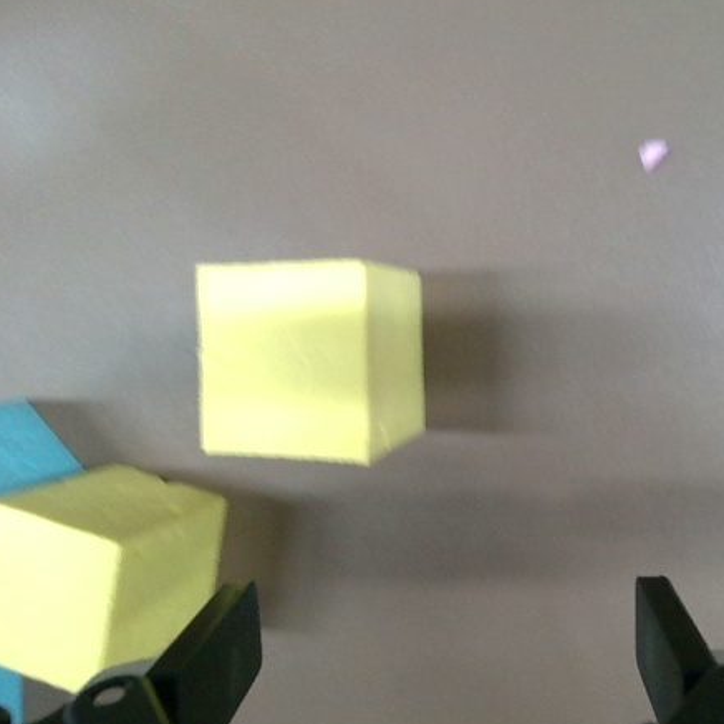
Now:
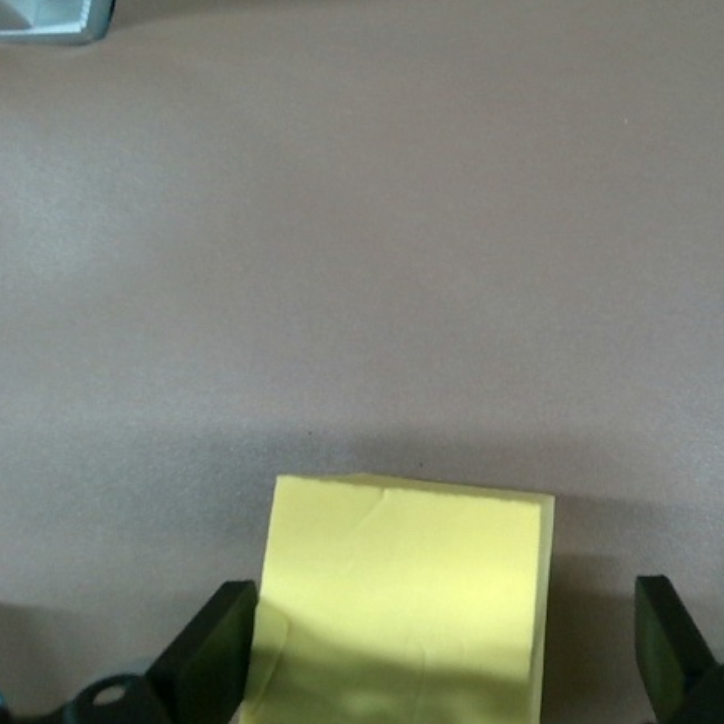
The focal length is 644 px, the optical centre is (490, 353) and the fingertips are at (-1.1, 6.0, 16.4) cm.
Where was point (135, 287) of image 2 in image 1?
[94, 156]
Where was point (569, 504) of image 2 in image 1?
[433, 276]
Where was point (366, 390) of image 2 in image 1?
[273, 214]
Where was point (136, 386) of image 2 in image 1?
[116, 238]
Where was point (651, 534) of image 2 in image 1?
[500, 293]
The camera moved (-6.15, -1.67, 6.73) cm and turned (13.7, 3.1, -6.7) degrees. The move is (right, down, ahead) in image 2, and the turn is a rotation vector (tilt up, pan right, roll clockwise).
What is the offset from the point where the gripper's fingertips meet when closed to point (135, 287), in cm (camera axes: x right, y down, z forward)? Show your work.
Match in image 1: (94, 156)
Lens distortion: small
Without the rotation = (94, 156) rotated by (-13.7, -3.1, 6.7) degrees = (83, 266)
Parallax in x = 83 - 135 = -52 px
Pixels from centre = 83 - 490 = -407 px
Depth = (focal length * move right - pixels from centre * move ahead) / parallax = (644 * (-6.15) - (-407) * 6.73) / (-52) = (-3960.6 - (-2739.11)) / (-52) = -1221.49 / (-52) = 23.5 cm
Right of the camera ≈ -13.1 cm
Down from the camera ≈ -2.5 cm
From the fingertips = (right, down, depth) - fingertips = (-13.1, -2.5, 23.5) - (-1.1, 6.0, 16.4) = (-12.0, -8.5, 7.1) cm
Is that point where the fingertips would close? no
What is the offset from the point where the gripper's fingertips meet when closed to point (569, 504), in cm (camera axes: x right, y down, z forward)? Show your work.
Match in image 1: (433, 276)
Lens distortion: small
Without the rotation = (433, 276) rotated by (-13.7, -3.1, 6.7) degrees = (398, 422)
Parallax in x = 398 - 569 = -171 px
Pixels from centre = 398 - 490 = -92 px
Depth = (focal length * move right - pixels from centre * move ahead) / parallax = (644 * (-6.15) - (-92) * 6.73) / (-171) = (-3960.6 - (-619.16)) / (-171) = -3341.44 / (-171) = 19.5 cm
Right of the camera = (x - centre x) * depth / focal length = (569 - 490) * 19.5 / 644 = 2.4 cm
Down from the camera = (y - centre y) * depth / focal length = (504 - 353) * 19.5 / 644 = 4.6 cm
From the fingertips = (right, down, depth) - fingertips = (2.4, 4.6, 19.5) - (-1.1, 6.0, 16.4) = (3.5, -1.4, 3.1) cm
Is that point where the fingertips would close? no
